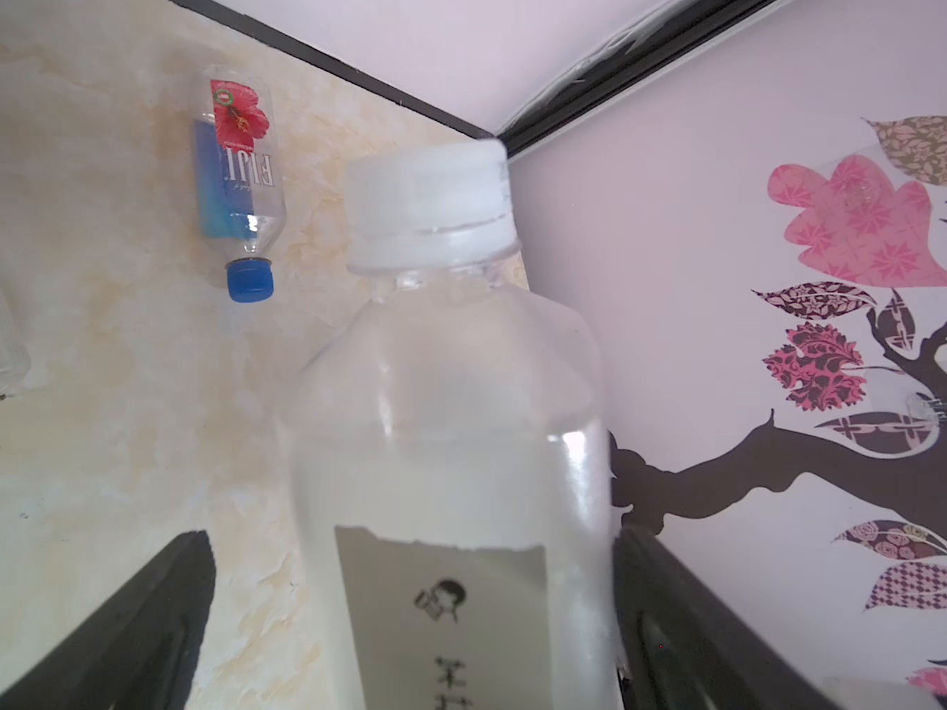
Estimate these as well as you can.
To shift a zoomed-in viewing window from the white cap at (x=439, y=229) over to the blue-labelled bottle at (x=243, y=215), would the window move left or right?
left
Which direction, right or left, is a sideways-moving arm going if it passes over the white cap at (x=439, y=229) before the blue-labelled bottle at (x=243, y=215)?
left
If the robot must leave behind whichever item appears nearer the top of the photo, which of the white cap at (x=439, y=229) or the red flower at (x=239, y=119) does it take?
the white cap
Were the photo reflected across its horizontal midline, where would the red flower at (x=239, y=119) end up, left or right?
left
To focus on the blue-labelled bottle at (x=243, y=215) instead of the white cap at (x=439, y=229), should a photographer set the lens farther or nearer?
farther
